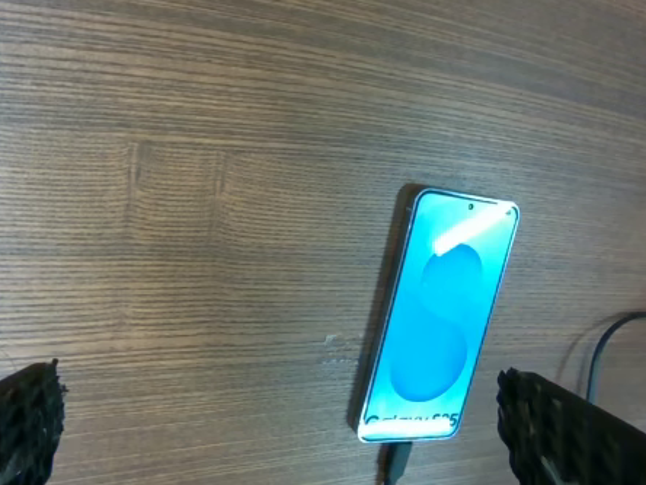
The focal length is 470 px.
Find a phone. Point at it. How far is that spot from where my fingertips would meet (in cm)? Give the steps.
Where the fingertips would meet: at (285, 393), depth: about 9.5 cm
Phone: at (459, 232), depth: about 25.2 cm
Ahead = object depth - fingertip depth = 25.2 - 9.5 = 15.7 cm
Right of the fingertips: about 9.1 cm
Down from the fingertips: about -3.1 cm
Total distance = sqrt(ahead^2 + right^2 + down^2) = sqrt(15.7^2 + 9.1^2 + (-3.1)^2) = 18.4 cm
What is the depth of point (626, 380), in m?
0.349
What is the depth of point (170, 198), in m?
0.204
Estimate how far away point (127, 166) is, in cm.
19.5
